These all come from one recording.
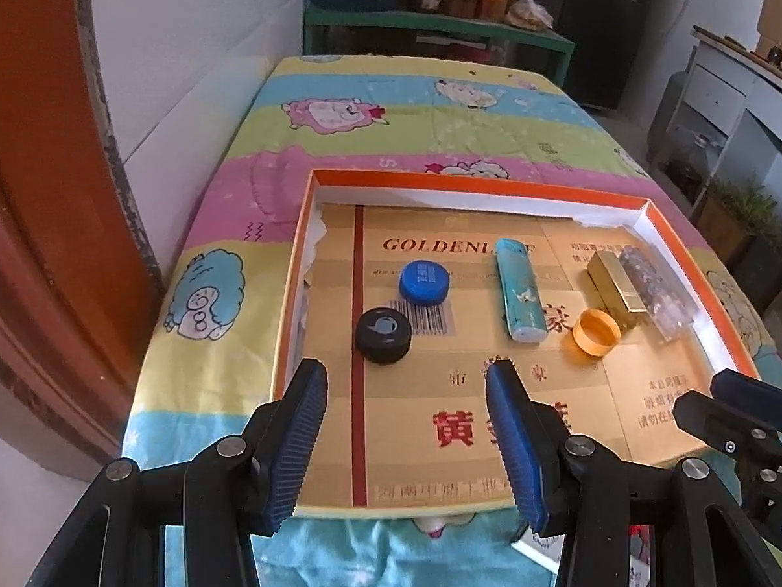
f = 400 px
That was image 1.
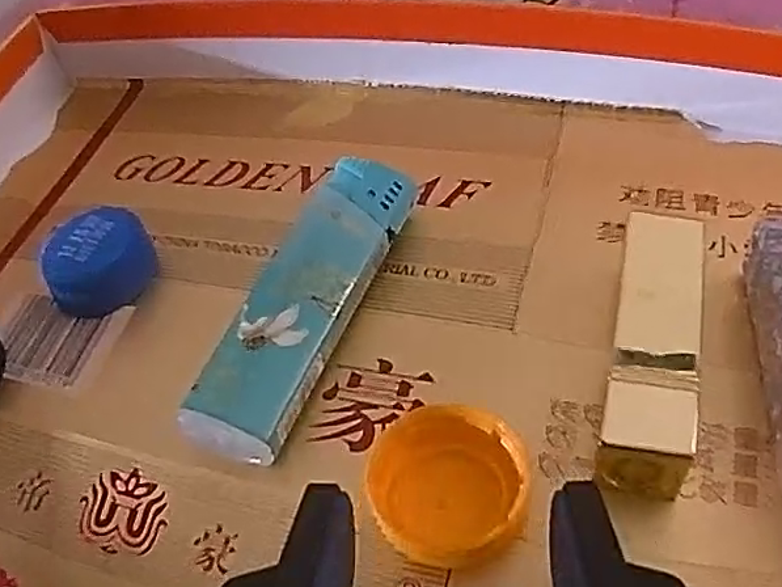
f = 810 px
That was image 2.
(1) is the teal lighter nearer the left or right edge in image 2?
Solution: left
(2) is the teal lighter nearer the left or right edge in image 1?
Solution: right
